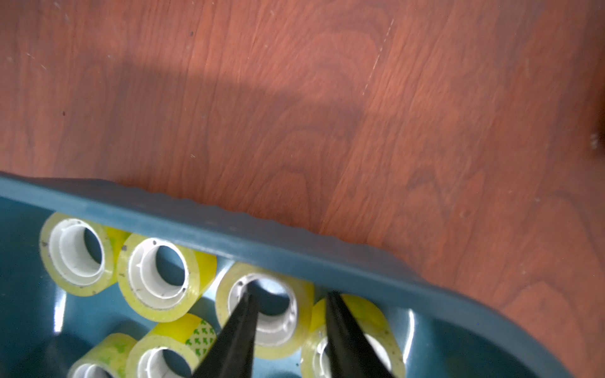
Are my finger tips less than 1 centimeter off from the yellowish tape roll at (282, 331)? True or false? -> false
